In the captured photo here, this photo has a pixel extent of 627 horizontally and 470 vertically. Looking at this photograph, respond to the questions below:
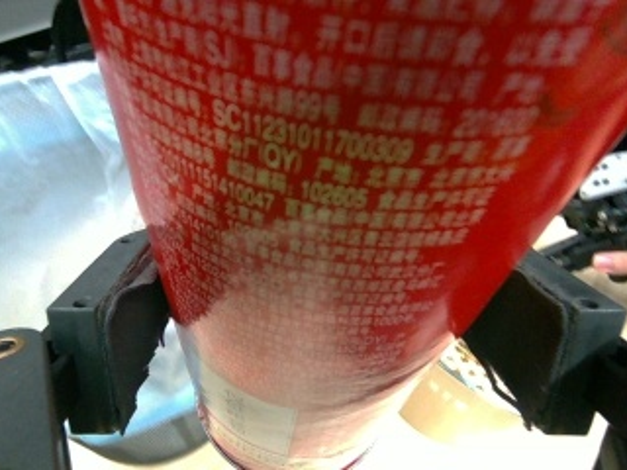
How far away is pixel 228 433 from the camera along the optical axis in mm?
97

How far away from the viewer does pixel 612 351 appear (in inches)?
2.96

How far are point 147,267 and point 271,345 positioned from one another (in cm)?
3.4

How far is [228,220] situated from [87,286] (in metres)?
0.039

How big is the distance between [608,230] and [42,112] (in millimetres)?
526

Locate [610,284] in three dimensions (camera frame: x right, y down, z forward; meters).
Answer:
(0.354, 0.060, 0.539)

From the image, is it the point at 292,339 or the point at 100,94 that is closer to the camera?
the point at 292,339

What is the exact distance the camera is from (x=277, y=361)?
0.067m

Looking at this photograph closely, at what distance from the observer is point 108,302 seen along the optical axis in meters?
0.068

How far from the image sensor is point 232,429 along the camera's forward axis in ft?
0.305

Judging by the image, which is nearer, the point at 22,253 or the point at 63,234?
the point at 22,253

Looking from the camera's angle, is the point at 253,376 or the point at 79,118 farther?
the point at 79,118

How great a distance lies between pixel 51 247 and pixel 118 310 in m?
0.329

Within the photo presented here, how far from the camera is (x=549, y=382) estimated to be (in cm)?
7.7

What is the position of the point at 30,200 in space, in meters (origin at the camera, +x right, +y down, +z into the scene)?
(-0.222, -0.027, 0.313)

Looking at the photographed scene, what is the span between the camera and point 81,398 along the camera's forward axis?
0.227 ft

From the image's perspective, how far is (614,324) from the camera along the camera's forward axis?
73 millimetres

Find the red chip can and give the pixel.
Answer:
[332,196]
